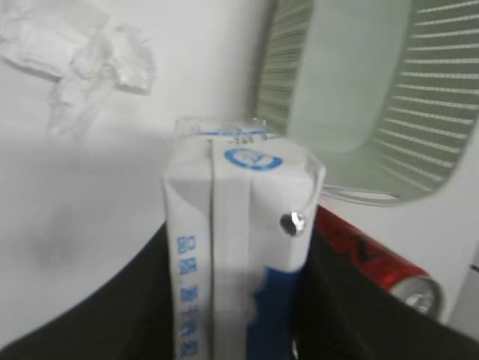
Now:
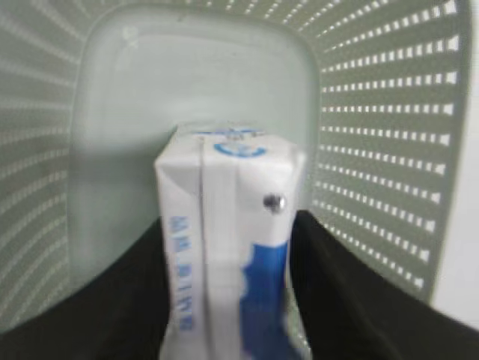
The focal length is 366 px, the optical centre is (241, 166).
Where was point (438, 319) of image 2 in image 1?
on the gripper
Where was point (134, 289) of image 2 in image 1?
on the gripper
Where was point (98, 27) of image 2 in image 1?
out of view
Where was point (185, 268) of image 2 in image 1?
moved
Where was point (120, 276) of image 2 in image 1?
on the gripper
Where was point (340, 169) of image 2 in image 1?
[423, 49]
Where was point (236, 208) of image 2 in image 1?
moved
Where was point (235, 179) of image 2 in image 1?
moved
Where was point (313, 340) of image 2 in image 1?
on the gripper
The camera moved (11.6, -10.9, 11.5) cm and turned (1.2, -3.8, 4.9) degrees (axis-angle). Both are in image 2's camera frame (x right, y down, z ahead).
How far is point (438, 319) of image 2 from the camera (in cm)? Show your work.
Match in image 1: it moves with the camera, so can't triangulate
Depth by eye ≈ 6.6 cm
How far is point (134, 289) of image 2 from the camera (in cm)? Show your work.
Match in image 1: it moves with the camera, so can't triangulate
Depth by eye ≈ 7.7 cm
